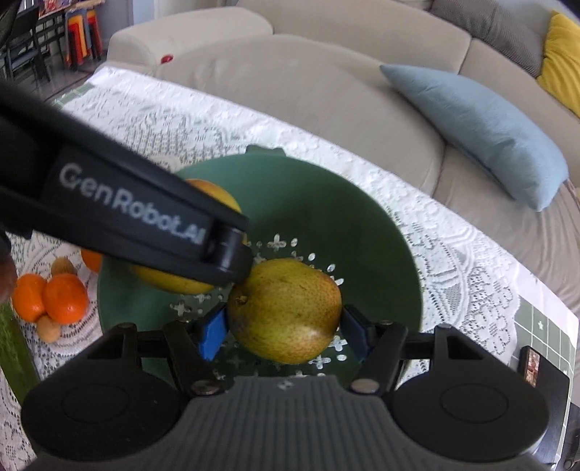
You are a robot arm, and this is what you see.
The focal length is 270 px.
> Can you measure the spot at pixel 494,273 to the spot at pixel 415,308, in millimetres?
235 millimeters.
> Find the distance between the spot at pixel 245,264 and the camera. I need it in millimetres.
117 millimeters.
> Measure the spot at pixel 486,69 to the spot at pixel 245,264, straight line. I need it in millimetres.
1090 millimeters.
